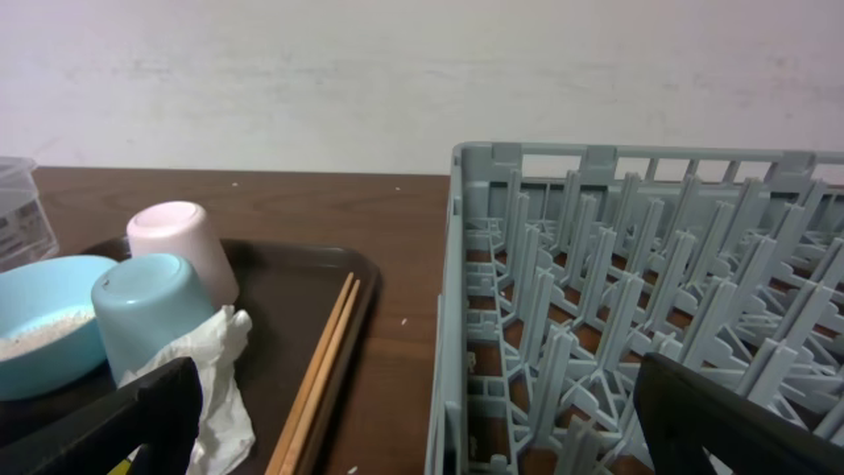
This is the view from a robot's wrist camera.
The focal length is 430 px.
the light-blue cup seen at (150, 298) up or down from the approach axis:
down
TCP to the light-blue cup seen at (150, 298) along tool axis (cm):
13.4
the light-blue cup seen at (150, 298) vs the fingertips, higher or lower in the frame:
higher
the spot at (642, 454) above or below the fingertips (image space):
below
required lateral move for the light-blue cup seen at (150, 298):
left
